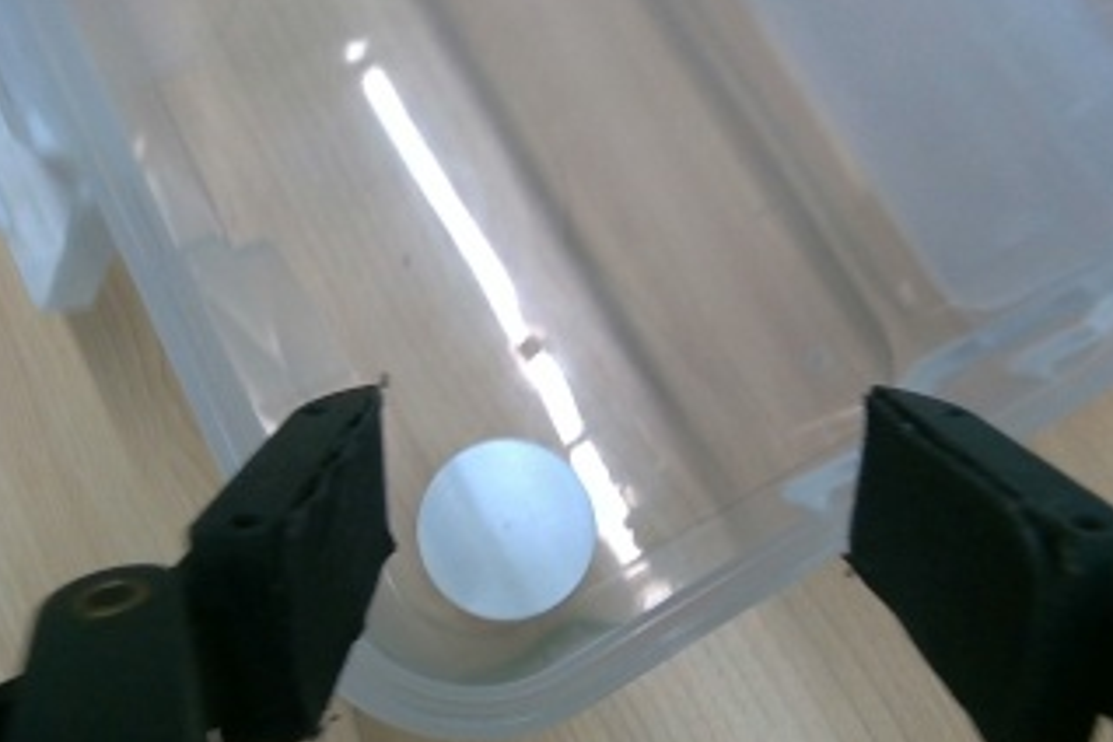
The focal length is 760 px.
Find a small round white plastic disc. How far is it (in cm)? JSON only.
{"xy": [509, 523], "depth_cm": 22.3}
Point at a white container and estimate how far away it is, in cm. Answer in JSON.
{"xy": [631, 204], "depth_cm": 25.2}
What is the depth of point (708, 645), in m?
0.221
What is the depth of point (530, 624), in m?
0.218
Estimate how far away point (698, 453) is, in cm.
23.4
